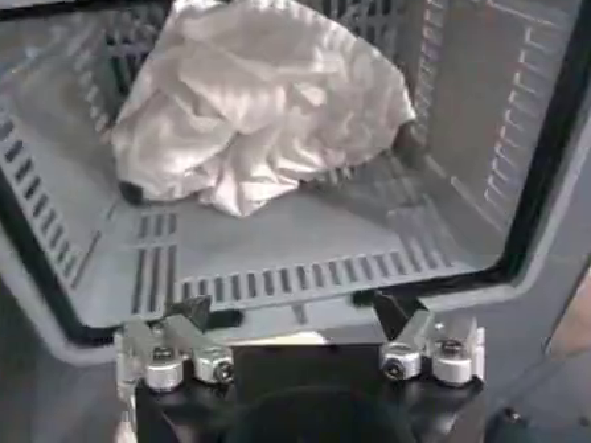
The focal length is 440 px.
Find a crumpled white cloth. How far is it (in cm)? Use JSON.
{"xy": [251, 95], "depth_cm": 43.9}
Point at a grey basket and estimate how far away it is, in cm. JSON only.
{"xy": [12, 181], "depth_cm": 32.5}
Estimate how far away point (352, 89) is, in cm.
47.9
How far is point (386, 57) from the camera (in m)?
0.512
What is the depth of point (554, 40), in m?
0.330
